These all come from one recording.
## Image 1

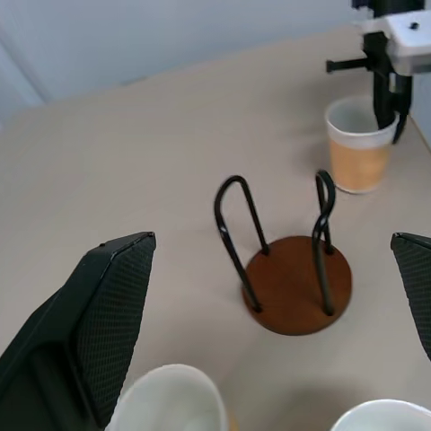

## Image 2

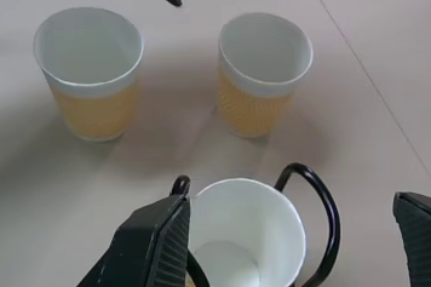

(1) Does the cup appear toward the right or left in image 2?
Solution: Left.
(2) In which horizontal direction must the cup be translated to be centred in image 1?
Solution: Left.
